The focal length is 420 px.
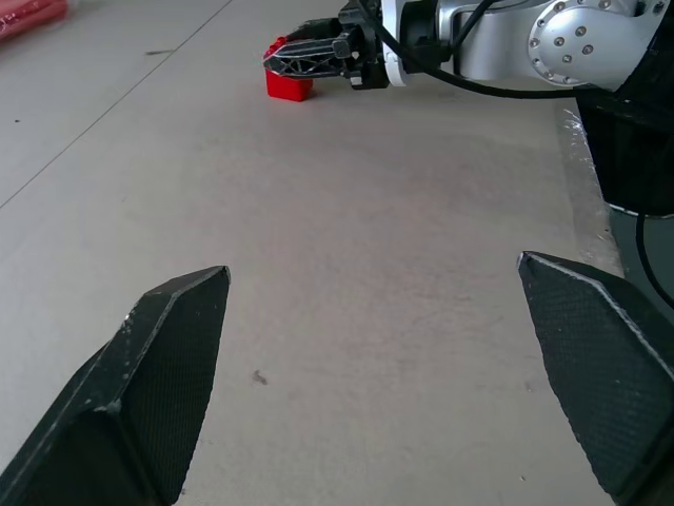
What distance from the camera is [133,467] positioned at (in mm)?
62

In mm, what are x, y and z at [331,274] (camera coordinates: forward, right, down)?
(239, -3, 11)

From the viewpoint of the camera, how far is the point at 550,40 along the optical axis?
0.25 m

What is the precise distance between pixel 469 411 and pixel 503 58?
225 mm

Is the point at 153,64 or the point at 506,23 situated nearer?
the point at 506,23

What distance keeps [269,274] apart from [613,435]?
194 mm

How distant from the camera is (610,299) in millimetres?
70

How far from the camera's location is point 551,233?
253 millimetres

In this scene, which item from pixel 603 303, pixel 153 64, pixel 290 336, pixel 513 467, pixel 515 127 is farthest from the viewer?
pixel 153 64

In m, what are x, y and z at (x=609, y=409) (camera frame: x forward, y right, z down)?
(0.069, 0.046, 0.026)

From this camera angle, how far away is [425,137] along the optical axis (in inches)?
12.68

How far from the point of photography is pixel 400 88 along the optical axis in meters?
0.37

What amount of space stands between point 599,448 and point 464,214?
8.13 inches

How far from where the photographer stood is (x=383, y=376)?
0.647 ft

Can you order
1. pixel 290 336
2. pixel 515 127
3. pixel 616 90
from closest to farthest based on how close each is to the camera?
pixel 290 336 → pixel 616 90 → pixel 515 127

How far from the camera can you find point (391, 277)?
9.30 inches

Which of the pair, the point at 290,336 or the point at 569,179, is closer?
the point at 290,336

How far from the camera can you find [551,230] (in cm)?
25.5

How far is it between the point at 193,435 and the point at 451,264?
189 mm

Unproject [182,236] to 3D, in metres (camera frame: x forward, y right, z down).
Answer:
(0.265, -0.098, -0.011)

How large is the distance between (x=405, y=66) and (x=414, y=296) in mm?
167

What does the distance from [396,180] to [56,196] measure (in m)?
0.25

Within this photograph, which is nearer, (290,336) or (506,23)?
(290,336)
